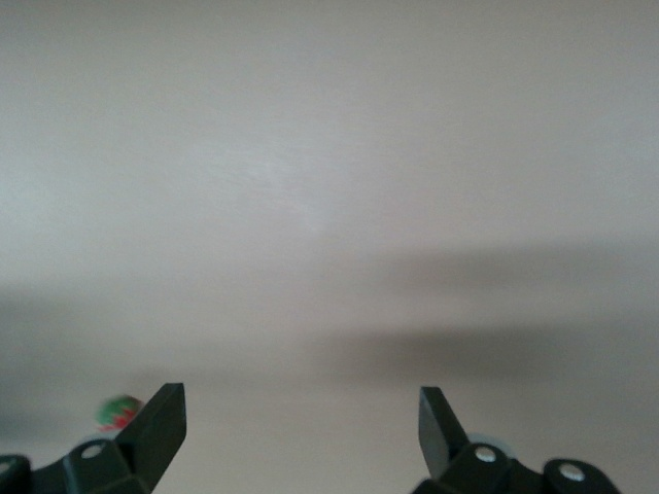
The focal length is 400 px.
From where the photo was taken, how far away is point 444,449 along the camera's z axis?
115mm

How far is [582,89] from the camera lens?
0.926 ft

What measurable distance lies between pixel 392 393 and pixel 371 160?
0.623 ft

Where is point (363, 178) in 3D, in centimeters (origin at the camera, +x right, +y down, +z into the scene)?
(2.5, -5.5, 31.3)

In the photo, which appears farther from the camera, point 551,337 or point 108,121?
point 108,121

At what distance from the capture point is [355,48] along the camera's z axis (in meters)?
0.304

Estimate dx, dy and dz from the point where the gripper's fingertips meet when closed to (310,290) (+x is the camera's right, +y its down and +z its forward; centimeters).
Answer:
(-0.7, -2.5, 16.6)

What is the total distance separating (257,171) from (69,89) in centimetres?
18.7

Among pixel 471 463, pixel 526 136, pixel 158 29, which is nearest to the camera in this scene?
pixel 471 463

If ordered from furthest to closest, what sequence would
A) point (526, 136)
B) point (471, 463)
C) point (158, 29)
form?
point (158, 29) → point (526, 136) → point (471, 463)

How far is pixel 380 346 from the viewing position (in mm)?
324

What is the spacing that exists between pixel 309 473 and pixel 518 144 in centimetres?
32.0

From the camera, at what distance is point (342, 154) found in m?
0.314

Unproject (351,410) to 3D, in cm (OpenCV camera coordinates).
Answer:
(1.6, 13.6, 33.3)

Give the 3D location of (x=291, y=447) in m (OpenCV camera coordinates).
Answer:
(-0.035, 0.173, 0.346)

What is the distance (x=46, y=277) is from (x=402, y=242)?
328 mm

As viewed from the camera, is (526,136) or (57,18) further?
(57,18)

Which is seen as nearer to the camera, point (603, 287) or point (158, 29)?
point (603, 287)

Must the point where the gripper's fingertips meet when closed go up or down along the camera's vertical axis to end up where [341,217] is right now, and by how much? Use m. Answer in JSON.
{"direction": "up", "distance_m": 0.084}

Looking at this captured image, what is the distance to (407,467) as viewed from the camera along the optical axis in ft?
1.084

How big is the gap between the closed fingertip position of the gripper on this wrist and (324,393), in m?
0.183

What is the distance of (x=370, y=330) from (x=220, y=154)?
190 millimetres

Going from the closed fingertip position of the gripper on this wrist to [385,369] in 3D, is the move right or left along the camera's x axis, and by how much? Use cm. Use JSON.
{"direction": "right", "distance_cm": 5.5}

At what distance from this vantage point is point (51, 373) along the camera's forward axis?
379mm

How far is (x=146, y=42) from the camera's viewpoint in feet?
1.083

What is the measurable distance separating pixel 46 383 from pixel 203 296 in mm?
189

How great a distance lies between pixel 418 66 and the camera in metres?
0.298
